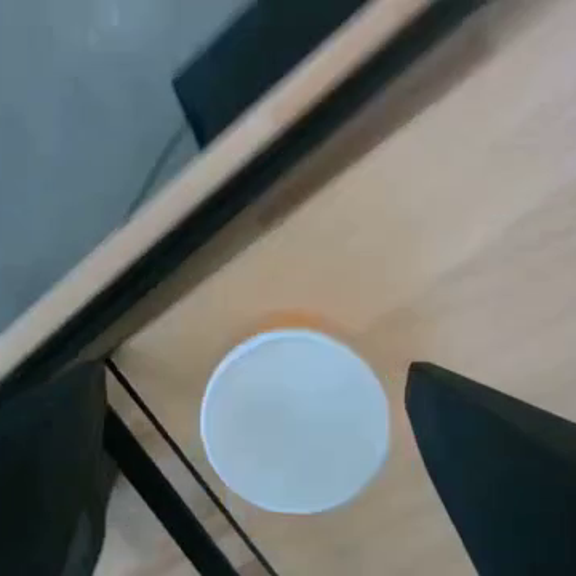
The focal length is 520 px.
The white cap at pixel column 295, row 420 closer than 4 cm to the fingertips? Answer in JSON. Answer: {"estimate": true}
